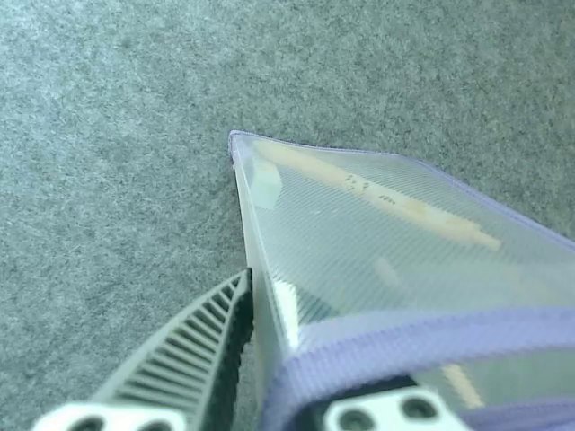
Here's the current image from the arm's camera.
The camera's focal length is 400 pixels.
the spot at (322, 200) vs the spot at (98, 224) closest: spot at (322, 200)
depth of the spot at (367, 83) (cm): 29.6
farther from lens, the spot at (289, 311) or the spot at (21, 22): spot at (21, 22)
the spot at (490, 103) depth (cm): 32.6
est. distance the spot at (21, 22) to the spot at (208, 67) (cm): 10.9
